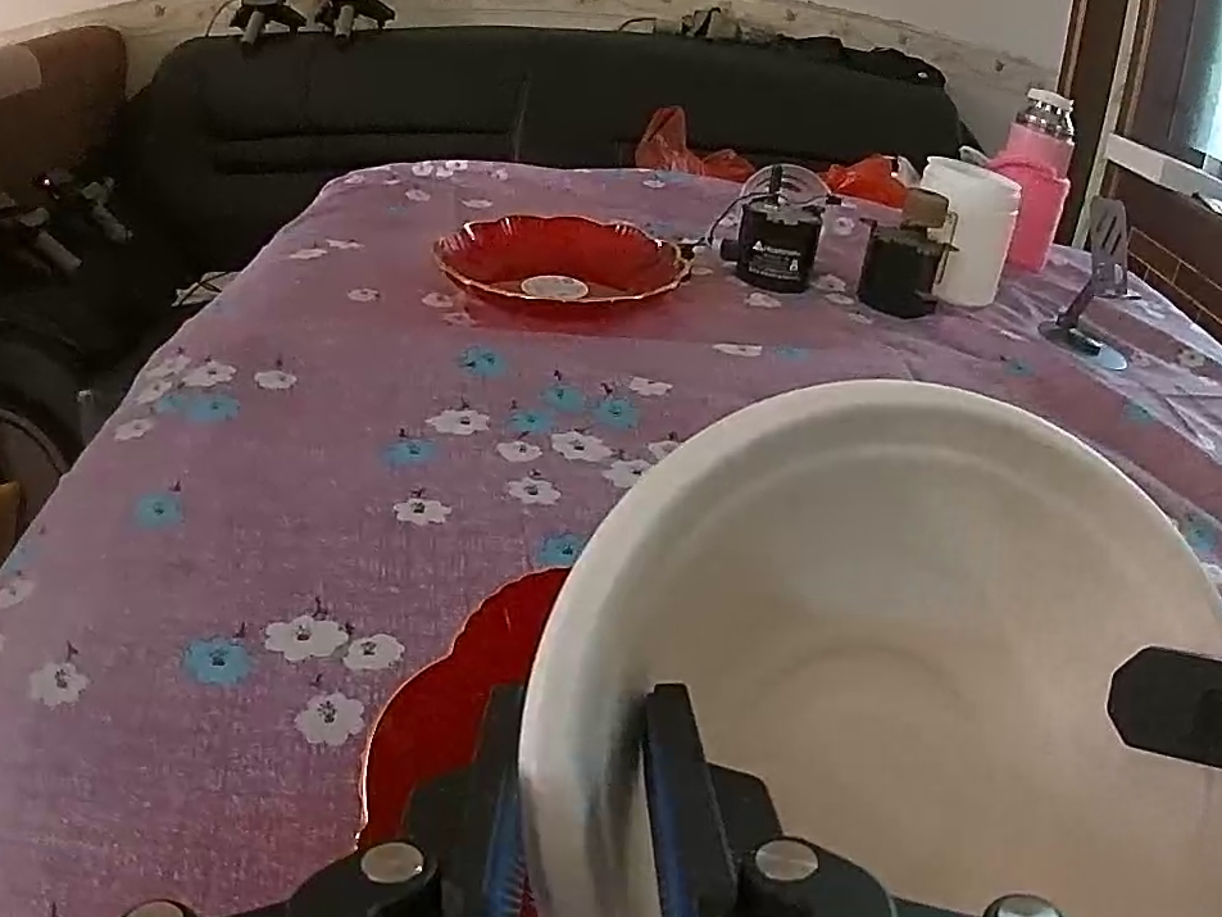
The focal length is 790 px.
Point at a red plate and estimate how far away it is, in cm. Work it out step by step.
Location: (539, 264)
Opposite edges: (438, 262), (686, 269)
Span in the image = √((686 - 438)² + (269 - 262)²) = 248 px
True span ≈ 15.9 cm
Depth = focal length × true span / span in the image = 790 × 15.9 / 248 = 50.6 cm
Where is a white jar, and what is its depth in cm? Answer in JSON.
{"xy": [980, 195], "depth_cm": 52.7}
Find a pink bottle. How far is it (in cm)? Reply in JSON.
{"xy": [1037, 154], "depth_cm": 62.1}
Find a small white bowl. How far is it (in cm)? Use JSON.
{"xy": [895, 589], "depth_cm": 14.7}
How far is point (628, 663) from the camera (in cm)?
11.4
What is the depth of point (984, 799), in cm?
13.9
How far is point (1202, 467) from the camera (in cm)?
40.3
